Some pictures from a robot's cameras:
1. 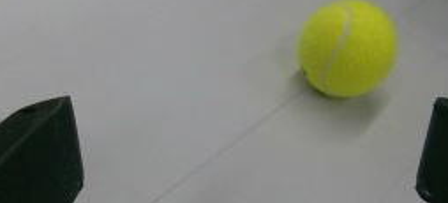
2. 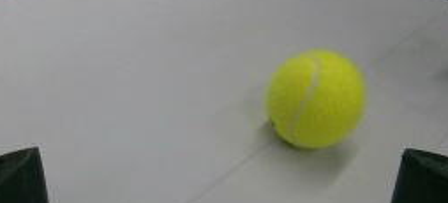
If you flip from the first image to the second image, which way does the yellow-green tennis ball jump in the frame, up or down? down
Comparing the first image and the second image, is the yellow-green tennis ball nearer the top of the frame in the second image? no
